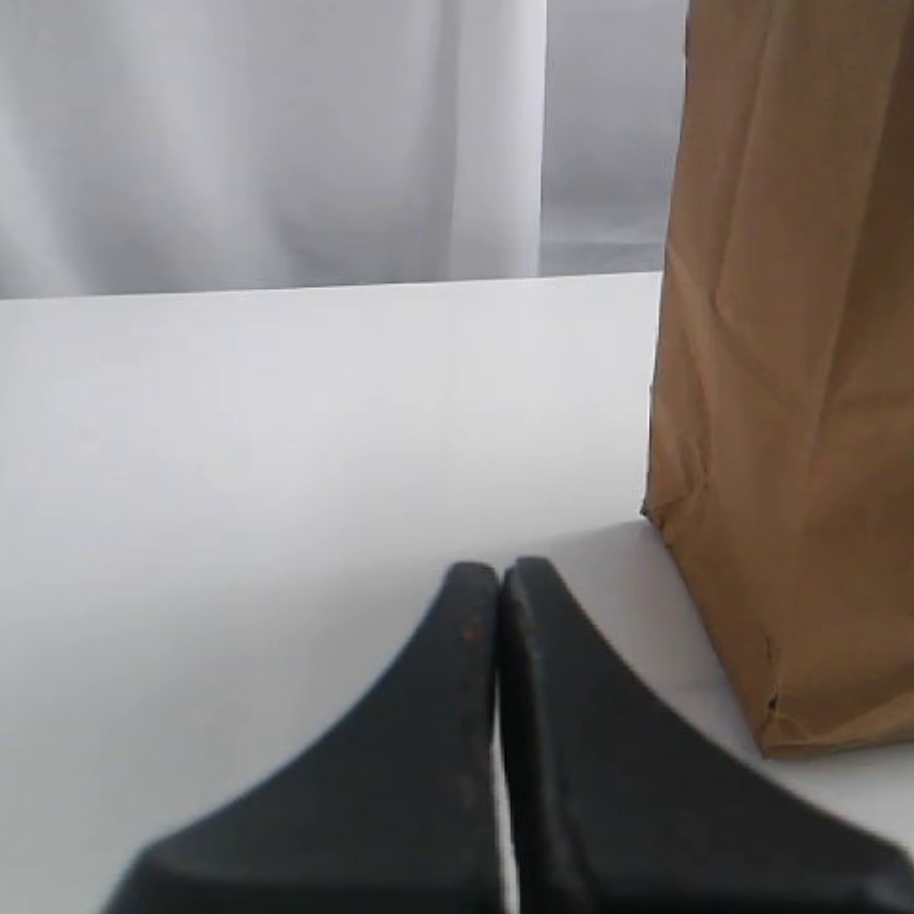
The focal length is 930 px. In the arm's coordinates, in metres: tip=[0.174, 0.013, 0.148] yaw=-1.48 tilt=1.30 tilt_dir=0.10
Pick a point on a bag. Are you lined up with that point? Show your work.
Bag: at (876, 364)
Going straight down, the gripper lands: below the picture
Gap right in the picture ≈ 0.097 m
Gap up in the picture ≈ 0.126 m
Picture right, in the arm's axes = (cos(yaw), sin(yaw)) = (cos(-1.48), sin(-1.48)) = (0.091, -0.996)
Picture up, in the arm's axes = (-sin(yaw), cos(yaw)) = (0.996, 0.091)
Move = gap right * picture right + gap up * picture up = 0.097 * (0.091, -0.996) + 0.126 * (0.996, 0.091) = (0.134, -0.085) m
Target = tip + move = (0.174, 0.013) + (0.134, -0.085) = (0.308, -0.072) m
Distance to move = sqrt(0.134^2 + (-0.085)^2) = 0.159 m
Lined up (within 0.02 m)? 0.159 >= 0.02, so no
